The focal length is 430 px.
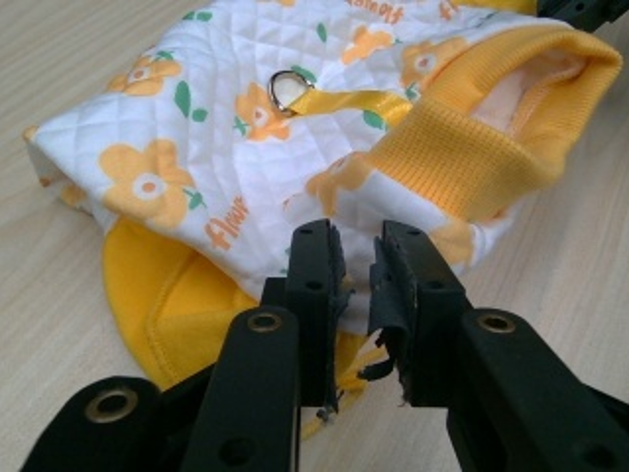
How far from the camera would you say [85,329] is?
14.2 cm

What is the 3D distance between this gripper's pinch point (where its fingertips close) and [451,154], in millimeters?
37

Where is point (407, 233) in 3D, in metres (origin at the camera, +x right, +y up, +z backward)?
(0.022, 0.001, -0.099)

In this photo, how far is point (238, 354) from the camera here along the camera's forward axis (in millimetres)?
64

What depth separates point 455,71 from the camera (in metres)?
0.147

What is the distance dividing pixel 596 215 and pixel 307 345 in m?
0.162

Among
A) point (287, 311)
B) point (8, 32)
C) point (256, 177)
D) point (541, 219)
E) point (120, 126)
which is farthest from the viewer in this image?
point (8, 32)

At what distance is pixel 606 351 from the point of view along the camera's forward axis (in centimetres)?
14.8

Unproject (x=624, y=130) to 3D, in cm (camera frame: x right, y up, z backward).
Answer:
(15.6, 5.3, -21.1)

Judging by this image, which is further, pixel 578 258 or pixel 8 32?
pixel 8 32

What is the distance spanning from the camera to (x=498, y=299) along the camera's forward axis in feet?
0.511

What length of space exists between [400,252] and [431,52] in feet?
0.356

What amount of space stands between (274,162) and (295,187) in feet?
0.053

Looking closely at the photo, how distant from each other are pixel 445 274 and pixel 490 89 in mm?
90

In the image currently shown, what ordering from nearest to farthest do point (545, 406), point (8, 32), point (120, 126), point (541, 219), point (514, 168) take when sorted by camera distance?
point (545, 406) < point (514, 168) < point (120, 126) < point (541, 219) < point (8, 32)

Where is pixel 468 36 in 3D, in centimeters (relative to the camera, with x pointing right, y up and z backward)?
(5.9, 7.7, -16.2)

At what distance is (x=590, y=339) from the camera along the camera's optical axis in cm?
15.0

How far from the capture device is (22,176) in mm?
172

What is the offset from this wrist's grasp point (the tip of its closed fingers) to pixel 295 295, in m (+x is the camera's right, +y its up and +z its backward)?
(-0.015, -0.003, 0.036)

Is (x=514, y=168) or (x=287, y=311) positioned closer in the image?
(x=287, y=311)

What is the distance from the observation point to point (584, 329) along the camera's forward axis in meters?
0.152

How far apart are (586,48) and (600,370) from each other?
0.109 metres

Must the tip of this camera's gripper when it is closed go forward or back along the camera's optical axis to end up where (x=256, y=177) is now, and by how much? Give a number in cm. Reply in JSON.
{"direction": "forward", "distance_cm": 4.0}

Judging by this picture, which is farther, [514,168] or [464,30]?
[464,30]

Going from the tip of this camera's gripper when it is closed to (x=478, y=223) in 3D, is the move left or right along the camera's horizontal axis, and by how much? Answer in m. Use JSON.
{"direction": "right", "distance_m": 0.037}

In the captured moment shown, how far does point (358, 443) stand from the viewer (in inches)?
5.05

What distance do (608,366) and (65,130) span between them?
19.0cm
